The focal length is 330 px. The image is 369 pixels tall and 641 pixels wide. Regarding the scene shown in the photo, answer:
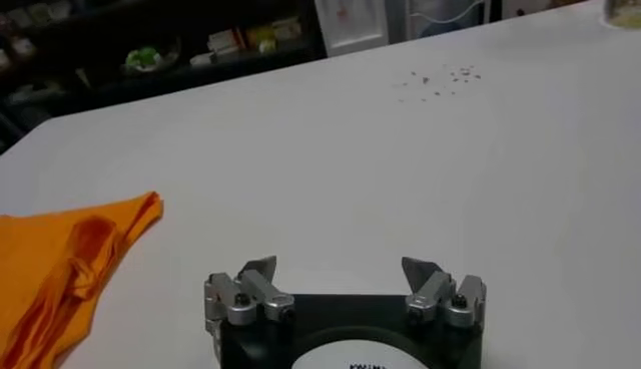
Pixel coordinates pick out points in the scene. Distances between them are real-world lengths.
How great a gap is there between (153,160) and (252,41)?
1.526 meters

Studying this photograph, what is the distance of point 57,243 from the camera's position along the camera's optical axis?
0.411m

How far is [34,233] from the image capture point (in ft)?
1.442

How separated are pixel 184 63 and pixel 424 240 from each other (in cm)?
198.6

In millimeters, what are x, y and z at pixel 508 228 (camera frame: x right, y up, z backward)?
(155, -35, -275)

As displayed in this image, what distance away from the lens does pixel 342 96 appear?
503mm

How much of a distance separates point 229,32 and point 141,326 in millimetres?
1833

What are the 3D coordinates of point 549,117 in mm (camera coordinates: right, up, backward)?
(246, 74, -356)

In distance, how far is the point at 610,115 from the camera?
1.100 feet

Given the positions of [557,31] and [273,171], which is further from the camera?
[557,31]

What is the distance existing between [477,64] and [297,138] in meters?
0.280

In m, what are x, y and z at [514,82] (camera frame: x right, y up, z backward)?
(0.244, 0.132, -0.419)

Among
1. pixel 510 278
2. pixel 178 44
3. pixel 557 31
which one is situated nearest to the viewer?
pixel 510 278

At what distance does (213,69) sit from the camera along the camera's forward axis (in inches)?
69.67

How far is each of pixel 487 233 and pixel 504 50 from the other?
0.337m

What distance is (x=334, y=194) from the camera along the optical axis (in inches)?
14.05

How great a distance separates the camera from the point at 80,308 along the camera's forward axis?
0.324 metres

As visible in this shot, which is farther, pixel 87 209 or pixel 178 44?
pixel 178 44

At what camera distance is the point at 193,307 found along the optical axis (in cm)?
29.7

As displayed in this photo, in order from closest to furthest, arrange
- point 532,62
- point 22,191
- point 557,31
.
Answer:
point 532,62 < point 557,31 < point 22,191

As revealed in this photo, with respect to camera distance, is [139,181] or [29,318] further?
[139,181]

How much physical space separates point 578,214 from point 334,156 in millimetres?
246

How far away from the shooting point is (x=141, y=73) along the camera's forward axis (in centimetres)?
186.5
